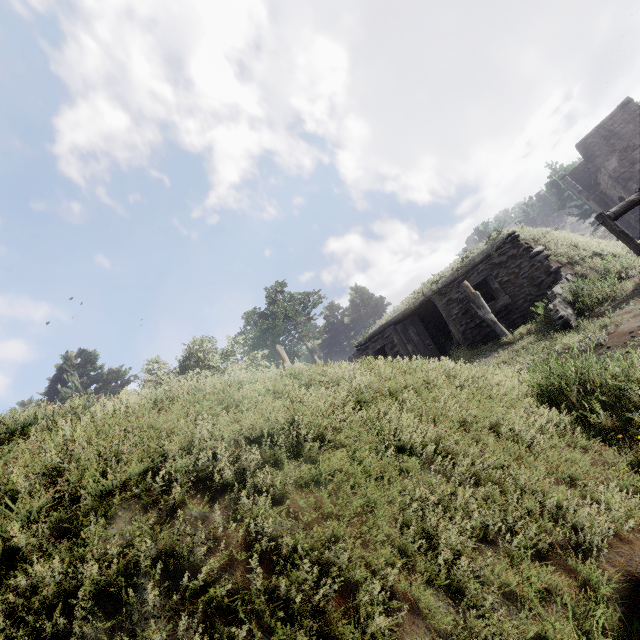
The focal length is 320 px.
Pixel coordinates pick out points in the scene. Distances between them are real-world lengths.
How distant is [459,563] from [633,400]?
3.03 meters

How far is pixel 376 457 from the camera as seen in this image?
2705 millimetres

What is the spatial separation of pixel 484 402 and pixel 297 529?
9.05 ft

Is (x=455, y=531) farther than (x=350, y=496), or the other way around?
(x=350, y=496)

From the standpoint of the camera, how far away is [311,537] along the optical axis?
1.96 m

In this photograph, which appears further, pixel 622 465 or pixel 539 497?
pixel 622 465

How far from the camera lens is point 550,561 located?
2080 mm

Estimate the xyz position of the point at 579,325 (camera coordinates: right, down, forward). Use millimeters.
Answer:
(5353, 113, 6602)

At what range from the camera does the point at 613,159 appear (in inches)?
791

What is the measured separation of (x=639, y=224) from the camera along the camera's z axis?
2381cm

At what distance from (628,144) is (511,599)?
1095 inches

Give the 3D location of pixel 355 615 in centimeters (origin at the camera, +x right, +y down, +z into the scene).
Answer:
(19, 155, 168)

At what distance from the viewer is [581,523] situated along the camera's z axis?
221 cm

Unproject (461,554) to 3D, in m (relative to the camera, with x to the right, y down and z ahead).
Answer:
(0.89, 1.47, 2.01)

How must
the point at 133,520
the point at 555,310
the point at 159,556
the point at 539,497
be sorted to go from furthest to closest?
the point at 555,310
the point at 539,497
the point at 133,520
the point at 159,556

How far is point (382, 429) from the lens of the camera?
9.75 feet

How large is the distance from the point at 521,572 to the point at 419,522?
651 millimetres

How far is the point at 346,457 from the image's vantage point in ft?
8.63

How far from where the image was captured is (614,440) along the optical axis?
128 inches

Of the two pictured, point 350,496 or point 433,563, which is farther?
point 350,496

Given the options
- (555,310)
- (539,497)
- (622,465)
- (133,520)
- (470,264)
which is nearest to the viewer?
(133,520)

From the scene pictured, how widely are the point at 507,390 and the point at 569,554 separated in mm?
2377

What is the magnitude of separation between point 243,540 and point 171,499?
49 cm
